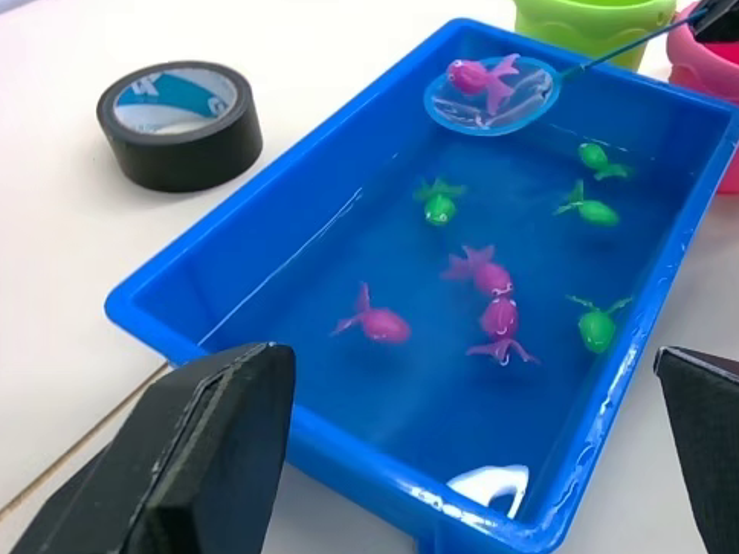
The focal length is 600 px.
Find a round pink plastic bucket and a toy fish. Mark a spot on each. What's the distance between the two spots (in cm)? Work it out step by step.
Round pink plastic bucket: pixel (727, 72), depth ≈ 35.0 cm
Toy fish: pixel (385, 327), depth ≈ 29.1 cm
Difference in the image plane ≈ 24.5 cm
Depth difference = 35.0 − 29.1 = 5.9 cm
Total distance = √(difference in the image plane² + depth difference²) = √(24.5² + 5.9²) = 25.2 cm
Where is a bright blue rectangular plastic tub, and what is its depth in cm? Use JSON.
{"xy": [180, 299], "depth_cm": 25.9}
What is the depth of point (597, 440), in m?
0.201
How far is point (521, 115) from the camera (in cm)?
31.7
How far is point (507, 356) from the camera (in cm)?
28.9
